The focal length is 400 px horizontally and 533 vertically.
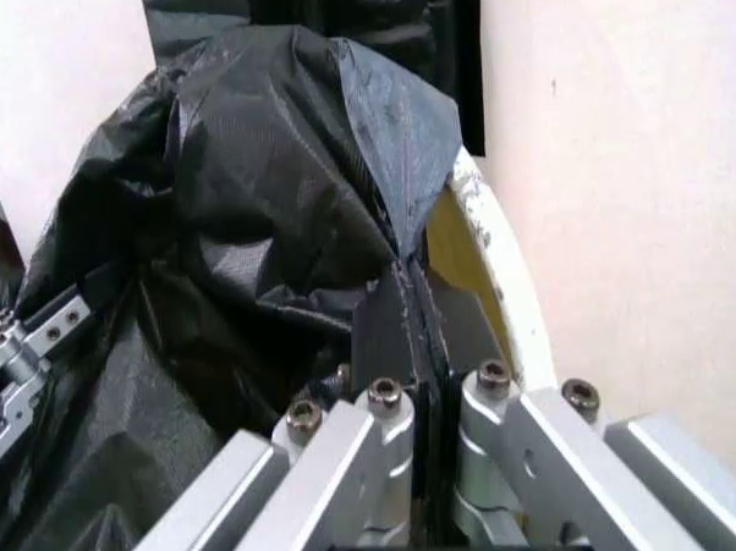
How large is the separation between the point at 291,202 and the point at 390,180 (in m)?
0.037

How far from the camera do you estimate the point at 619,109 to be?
14.60 inches

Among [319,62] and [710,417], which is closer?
[319,62]

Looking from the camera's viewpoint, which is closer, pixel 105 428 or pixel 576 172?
pixel 105 428

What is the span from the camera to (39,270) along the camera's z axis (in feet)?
0.589

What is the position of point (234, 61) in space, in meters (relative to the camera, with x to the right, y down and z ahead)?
(-0.051, -0.061, 0.152)

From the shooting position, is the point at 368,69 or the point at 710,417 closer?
the point at 368,69

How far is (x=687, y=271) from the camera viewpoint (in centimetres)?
39.7

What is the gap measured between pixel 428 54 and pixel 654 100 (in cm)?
20.8

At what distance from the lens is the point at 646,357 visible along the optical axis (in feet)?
1.413

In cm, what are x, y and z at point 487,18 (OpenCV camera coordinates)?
(11.2, -18.1, 37.6)

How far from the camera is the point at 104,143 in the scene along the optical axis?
0.176 meters

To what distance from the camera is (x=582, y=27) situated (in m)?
0.359

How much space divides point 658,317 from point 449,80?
29.0 centimetres

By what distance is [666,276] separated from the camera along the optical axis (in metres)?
0.403

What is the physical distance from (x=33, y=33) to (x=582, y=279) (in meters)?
0.684

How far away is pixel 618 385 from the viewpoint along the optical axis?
44.7 centimetres

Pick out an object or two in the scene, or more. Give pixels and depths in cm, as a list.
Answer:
- garbage bag (243, 207): 14.8 cm
